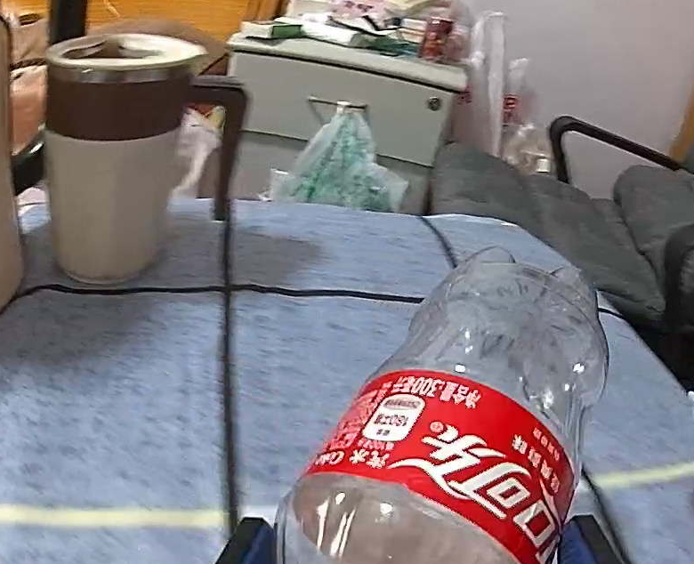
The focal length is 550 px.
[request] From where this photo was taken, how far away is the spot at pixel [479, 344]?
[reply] 0.121 m.
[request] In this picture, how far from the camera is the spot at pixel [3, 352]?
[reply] 0.239 m.
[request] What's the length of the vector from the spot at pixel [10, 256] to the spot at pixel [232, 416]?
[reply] 0.174 m.
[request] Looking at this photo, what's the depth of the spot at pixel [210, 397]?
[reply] 0.240 m.
